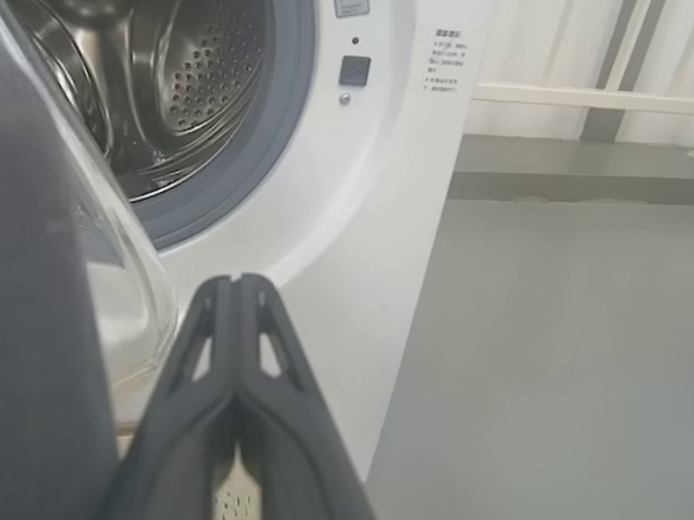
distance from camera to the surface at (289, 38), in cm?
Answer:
Looks like 43.4 cm.
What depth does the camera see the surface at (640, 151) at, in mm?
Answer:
About 1704 mm.
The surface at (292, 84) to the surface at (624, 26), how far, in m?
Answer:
Estimated: 1.281 m.
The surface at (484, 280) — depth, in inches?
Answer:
The camera is 45.2 in from the surface at (484, 280).
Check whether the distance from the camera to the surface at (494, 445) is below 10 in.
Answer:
nope
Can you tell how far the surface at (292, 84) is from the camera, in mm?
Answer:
Somewhere near 454 mm.
